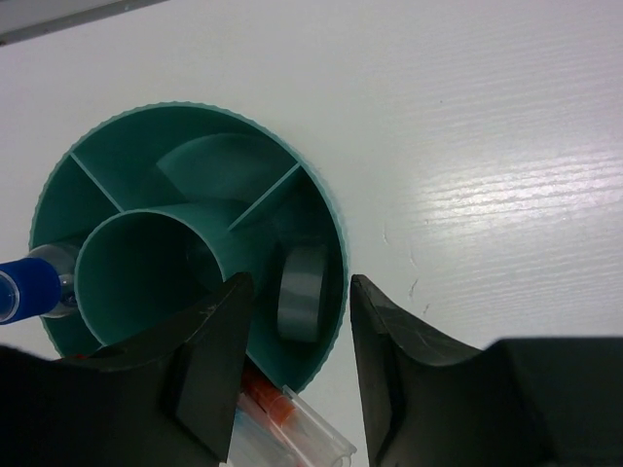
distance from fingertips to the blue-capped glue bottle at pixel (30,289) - 9.7 cm
